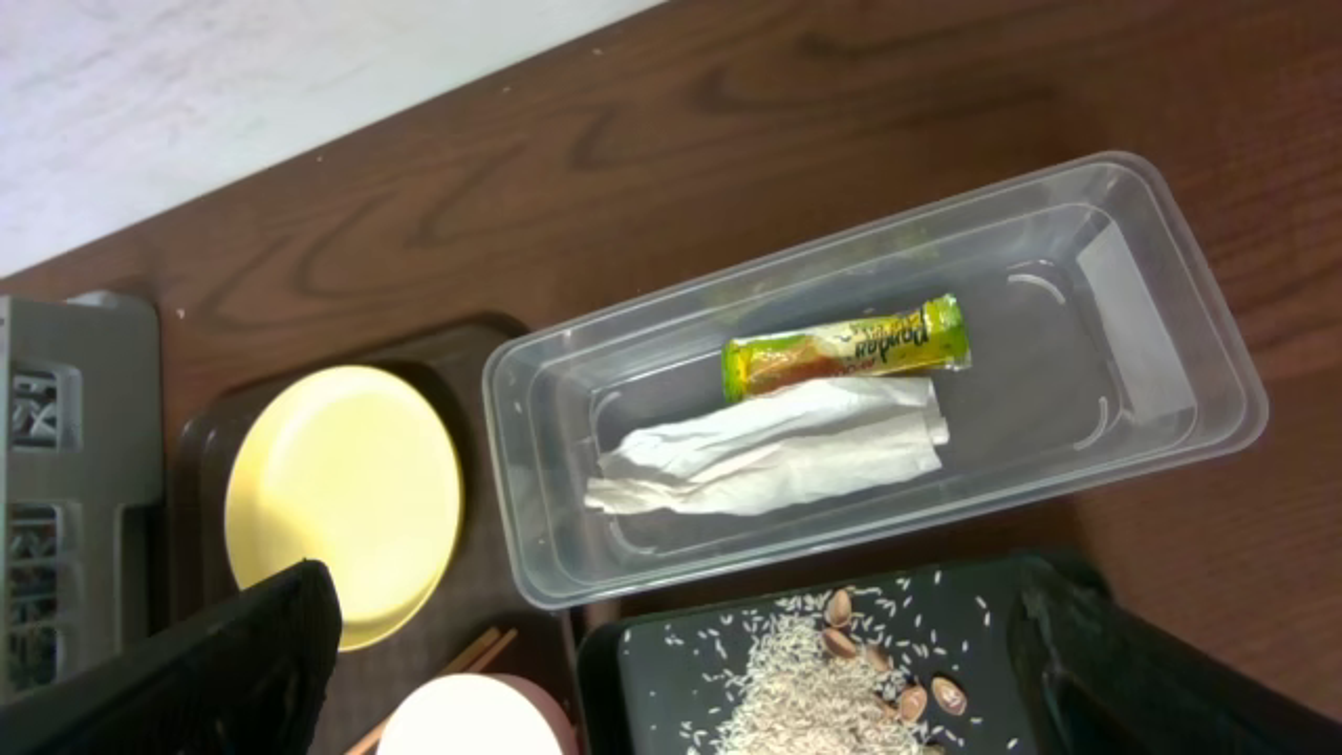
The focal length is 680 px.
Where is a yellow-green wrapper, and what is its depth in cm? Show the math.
Location: (915, 338)
Opposite edges: (725, 365), (963, 330)
Size in pixels = √((963 − 725)² + (365 − 330)²) = 241 px
True size ≈ 12.8 cm
Depth = focal length × true size ÷ size in pixels = 680 × 12.8 ÷ 241 = 36.1 cm
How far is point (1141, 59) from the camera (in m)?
0.380
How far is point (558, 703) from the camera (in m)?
0.405
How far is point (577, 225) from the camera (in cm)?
45.8
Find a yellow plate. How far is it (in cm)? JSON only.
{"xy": [347, 479], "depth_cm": 47.2}
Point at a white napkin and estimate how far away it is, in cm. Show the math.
Location: (835, 437)
Opposite edges: (587, 493), (939, 411)
Size in pixels = √((939 − 587)² + (493 − 411)²) = 361 px
True size ≈ 19.6 cm
Depth = focal length × true size ÷ size in pixels = 680 × 19.6 ÷ 361 = 36.9 cm
